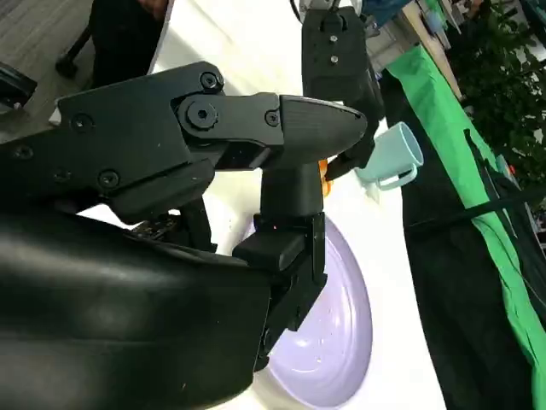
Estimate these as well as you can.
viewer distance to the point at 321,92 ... 25.1 cm
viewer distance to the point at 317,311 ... 29.9 cm
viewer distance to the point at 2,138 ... 72.5 cm
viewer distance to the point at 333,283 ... 33.0 cm
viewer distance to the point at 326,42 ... 24.8 cm
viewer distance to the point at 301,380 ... 23.9 cm
